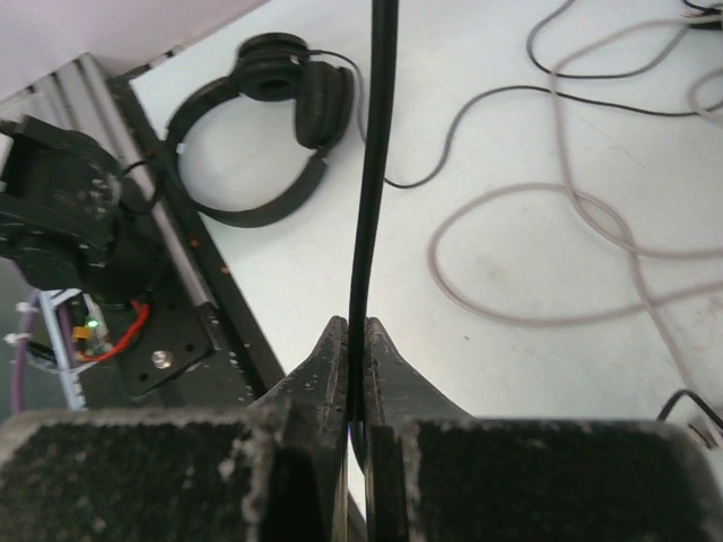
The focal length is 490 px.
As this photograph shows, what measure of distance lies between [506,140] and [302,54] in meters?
0.185

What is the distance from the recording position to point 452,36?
1.502 feet

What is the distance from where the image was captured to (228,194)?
0.426 metres

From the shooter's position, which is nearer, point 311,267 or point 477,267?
point 477,267

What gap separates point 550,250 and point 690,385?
0.399 ft

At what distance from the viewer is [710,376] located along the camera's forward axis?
30.1 cm

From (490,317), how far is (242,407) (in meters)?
0.186

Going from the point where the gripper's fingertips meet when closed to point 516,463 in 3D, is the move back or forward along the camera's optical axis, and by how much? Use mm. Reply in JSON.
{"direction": "back", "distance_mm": 117}

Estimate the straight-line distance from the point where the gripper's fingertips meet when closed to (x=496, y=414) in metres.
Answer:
0.202

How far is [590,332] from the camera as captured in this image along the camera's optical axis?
12.78 inches

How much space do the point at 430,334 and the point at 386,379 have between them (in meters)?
0.253

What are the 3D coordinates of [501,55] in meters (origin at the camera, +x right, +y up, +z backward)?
(0.126, 0.194, -0.438)

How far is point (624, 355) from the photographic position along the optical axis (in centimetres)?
31.5

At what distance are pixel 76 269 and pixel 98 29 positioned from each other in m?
0.372

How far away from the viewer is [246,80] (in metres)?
0.420

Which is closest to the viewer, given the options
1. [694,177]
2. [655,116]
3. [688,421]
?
[688,421]

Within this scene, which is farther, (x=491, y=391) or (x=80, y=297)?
(x=80, y=297)

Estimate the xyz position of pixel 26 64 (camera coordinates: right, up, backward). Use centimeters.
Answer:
(-36.9, 22.7, -52.6)

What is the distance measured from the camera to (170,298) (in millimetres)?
384

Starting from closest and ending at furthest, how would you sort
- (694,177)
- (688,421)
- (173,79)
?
(688,421)
(694,177)
(173,79)

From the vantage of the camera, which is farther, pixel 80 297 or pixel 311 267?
pixel 80 297

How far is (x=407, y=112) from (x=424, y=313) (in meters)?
0.188

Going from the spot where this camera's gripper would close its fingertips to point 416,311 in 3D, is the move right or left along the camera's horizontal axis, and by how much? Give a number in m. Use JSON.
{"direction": "right", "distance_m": 0.041}

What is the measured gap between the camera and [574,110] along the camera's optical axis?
15.75 inches

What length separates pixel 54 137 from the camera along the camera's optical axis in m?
0.284

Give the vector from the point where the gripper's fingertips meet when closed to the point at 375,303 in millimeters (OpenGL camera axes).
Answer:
(12, -6, -211)

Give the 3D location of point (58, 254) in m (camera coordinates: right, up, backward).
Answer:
(-0.182, 0.010, -0.288)
